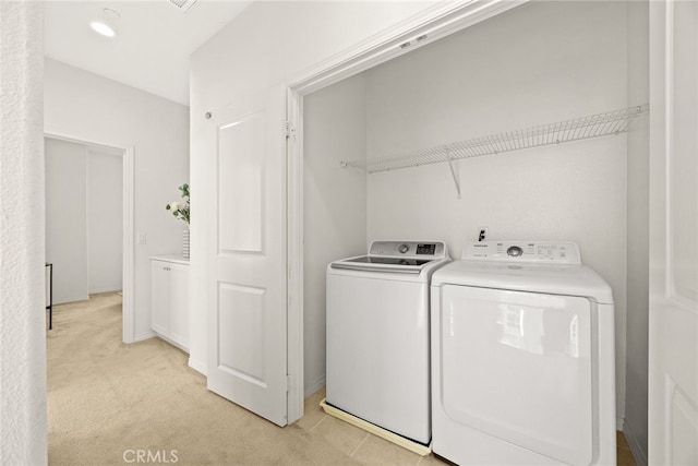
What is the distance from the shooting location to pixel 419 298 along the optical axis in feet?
4.99

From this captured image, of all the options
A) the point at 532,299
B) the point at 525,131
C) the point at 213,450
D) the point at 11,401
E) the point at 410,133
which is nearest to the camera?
the point at 11,401

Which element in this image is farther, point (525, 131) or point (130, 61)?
point (130, 61)

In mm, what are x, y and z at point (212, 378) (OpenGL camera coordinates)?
(-980, -1038, -2105)

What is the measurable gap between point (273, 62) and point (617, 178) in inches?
83.7

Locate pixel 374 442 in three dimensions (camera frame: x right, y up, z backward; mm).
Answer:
(141, -1149, -1614)

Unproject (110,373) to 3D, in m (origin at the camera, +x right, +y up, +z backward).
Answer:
(-1.90, -1.12, -2.34)

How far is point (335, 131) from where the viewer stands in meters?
2.26

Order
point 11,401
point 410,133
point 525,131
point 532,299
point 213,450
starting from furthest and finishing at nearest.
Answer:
point 410,133 > point 525,131 > point 213,450 > point 532,299 > point 11,401

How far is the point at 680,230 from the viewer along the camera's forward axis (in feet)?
2.00

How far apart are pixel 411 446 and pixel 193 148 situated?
2.55 m

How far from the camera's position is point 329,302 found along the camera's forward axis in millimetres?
1876

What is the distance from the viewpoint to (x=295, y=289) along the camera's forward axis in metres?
1.77

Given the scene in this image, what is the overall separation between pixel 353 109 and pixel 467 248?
4.79 ft

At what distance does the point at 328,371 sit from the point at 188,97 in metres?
3.34

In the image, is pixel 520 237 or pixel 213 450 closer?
pixel 213 450

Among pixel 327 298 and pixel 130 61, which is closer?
pixel 327 298

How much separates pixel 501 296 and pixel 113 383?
8.93 feet

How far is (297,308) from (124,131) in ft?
9.00

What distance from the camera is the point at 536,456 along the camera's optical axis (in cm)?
125

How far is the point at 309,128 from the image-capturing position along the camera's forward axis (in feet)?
6.65

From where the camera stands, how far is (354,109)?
250cm

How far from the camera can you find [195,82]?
244 cm
